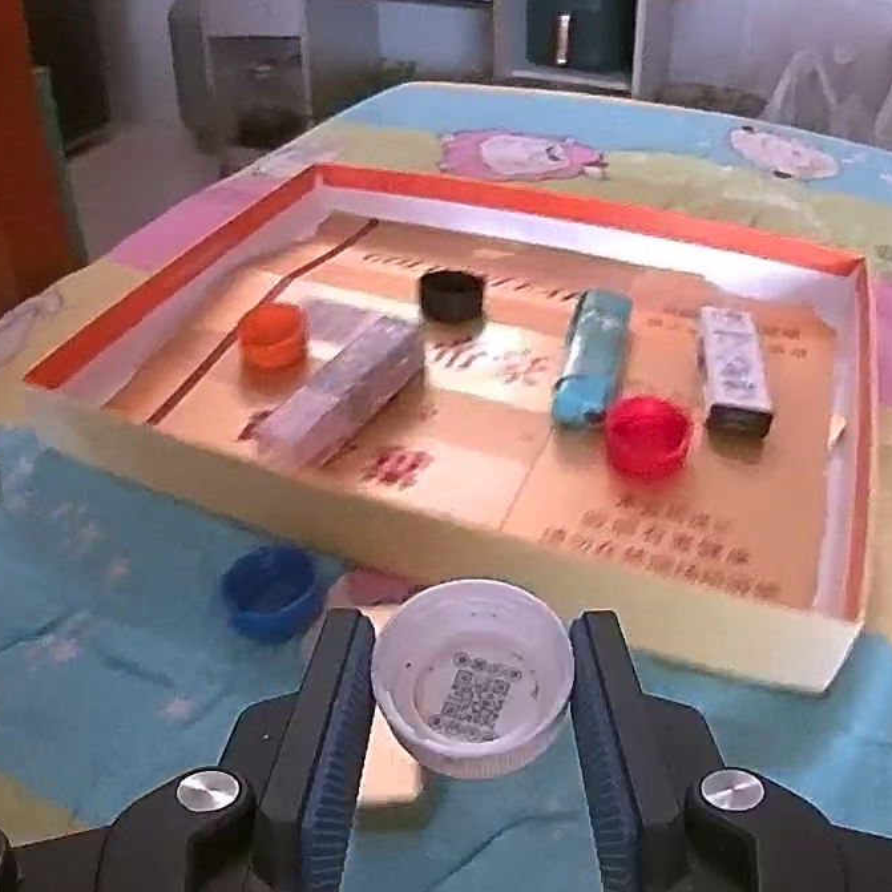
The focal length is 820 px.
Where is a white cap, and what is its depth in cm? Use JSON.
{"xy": [475, 665], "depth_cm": 12.0}
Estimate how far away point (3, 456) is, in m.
0.294
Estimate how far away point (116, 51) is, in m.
2.624
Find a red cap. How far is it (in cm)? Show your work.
Location: (644, 431)
Endpoints: (604, 427), (689, 449)
Span in pixels = √((689 − 604)² + (449 − 427)²) = 88 px
Actual span ≈ 3.2 cm
Depth = focal length × actual span ÷ span in pixels = 820 × 3.2 ÷ 88 = 29.8 cm
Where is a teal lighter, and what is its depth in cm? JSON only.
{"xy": [593, 359], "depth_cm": 31.2}
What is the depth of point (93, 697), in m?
0.213
